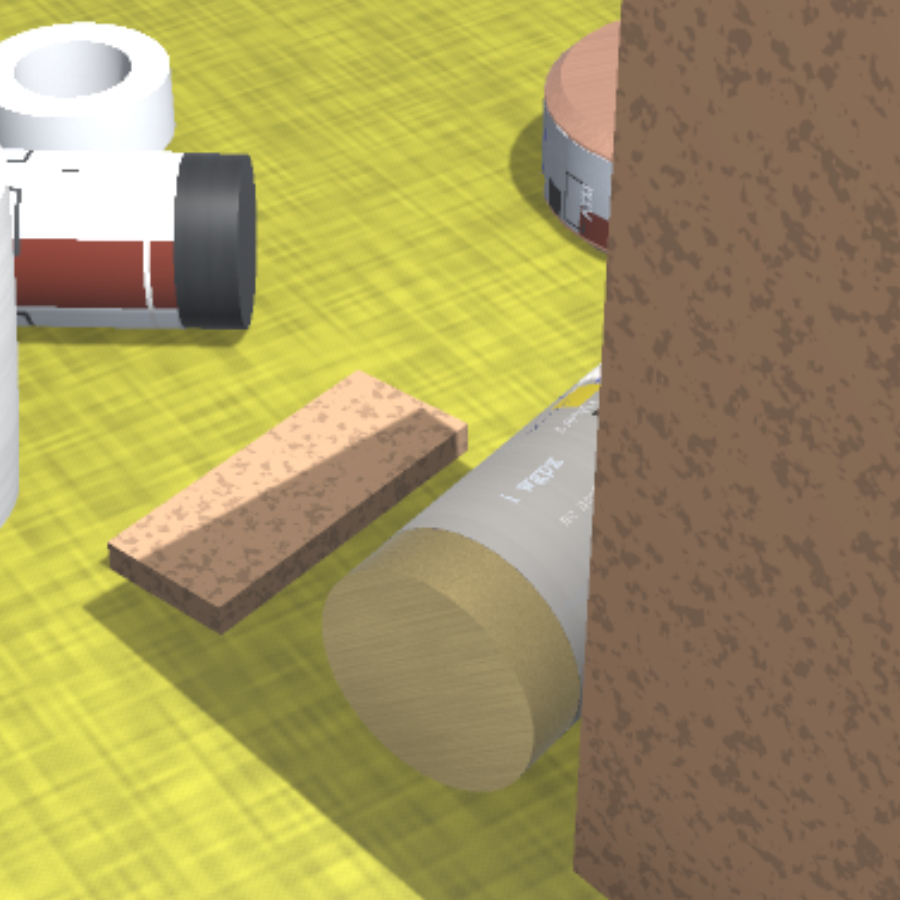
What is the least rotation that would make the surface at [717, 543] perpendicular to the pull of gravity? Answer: 90 deg.
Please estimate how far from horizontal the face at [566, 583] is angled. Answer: 42 deg.
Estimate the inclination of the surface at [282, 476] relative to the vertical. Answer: 90 deg.
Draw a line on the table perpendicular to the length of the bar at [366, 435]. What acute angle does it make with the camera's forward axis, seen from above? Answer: 51 deg.
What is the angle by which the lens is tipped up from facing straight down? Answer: 52 deg.
